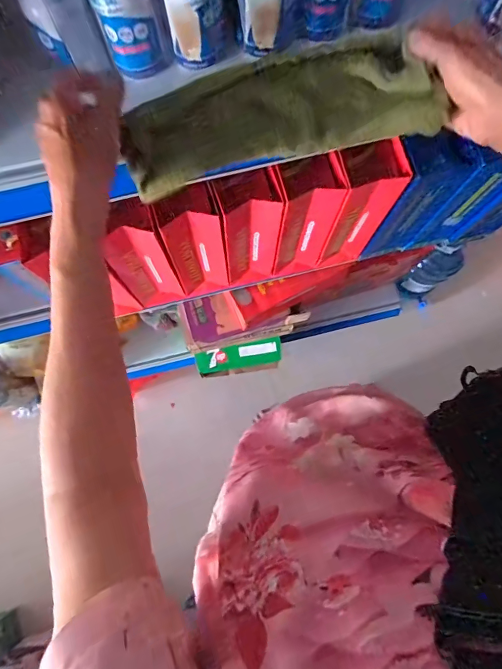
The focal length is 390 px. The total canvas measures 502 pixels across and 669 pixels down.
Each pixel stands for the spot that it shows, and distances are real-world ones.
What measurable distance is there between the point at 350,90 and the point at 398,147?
185mm

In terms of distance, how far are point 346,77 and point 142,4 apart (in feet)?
0.607

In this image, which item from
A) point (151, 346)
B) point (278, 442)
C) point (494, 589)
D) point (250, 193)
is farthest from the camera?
point (151, 346)

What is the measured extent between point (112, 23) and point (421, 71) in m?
0.264

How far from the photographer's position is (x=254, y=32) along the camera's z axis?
14.58 inches

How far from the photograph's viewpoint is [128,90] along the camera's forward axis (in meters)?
0.403

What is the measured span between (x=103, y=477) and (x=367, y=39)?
1.322 feet

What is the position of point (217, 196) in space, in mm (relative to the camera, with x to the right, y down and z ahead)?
(-41, -165, 469)

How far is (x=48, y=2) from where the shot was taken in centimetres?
31.4

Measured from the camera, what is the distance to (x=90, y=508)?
25.3 cm

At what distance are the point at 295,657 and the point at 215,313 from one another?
717 mm

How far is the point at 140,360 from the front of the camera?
1.282 metres

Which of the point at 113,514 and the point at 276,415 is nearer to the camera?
the point at 113,514

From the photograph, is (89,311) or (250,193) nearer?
(89,311)

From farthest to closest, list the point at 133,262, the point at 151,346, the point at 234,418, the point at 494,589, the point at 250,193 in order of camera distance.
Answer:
the point at 234,418 → the point at 151,346 → the point at 133,262 → the point at 250,193 → the point at 494,589

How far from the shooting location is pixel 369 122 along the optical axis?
0.342m

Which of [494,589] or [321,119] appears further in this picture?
[321,119]

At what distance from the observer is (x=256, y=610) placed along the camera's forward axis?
20.7cm

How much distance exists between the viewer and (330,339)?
1.516 m

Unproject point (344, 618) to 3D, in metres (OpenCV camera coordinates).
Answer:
(0.044, 0.134, 0.179)

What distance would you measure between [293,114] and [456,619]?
369mm

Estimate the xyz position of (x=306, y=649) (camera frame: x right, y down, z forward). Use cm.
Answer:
(2.5, 14.2, 17.1)

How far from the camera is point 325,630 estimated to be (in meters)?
0.177
